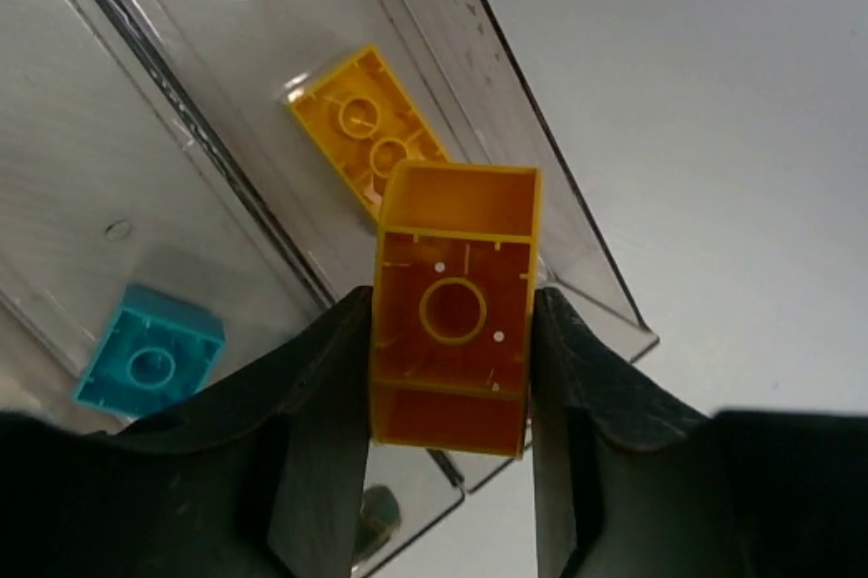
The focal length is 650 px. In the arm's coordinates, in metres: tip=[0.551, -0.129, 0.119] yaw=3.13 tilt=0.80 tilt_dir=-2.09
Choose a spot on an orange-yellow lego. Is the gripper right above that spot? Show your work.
Orange-yellow lego: pixel (457, 225)
Spot straight below the gripper: (447, 301)
Offset right in the image: about 0.000 m
Offset up in the image: about 0.020 m
Image right, in the arm's axes = (cos(yaw), sin(yaw)) = (cos(3.13), sin(3.13)) = (-1.000, 0.012)
Image up, in the arm's axes = (-sin(yaw), cos(yaw)) = (-0.012, -1.000)
Move = offset right * image right + offset up * image up = 0.000 * (-1.000, 0.012) + 0.020 * (-0.012, -1.000) = (0.000, -0.020) m
New position = tip + move = (0.551, -0.129) + (0.000, -0.020) = (0.551, -0.149) m
Distance to move = sqrt(0.000^2 + (-0.020)^2) = 0.02000 m
Lined up (within 0.02 m)? 0.02000 >= 0.02, so no
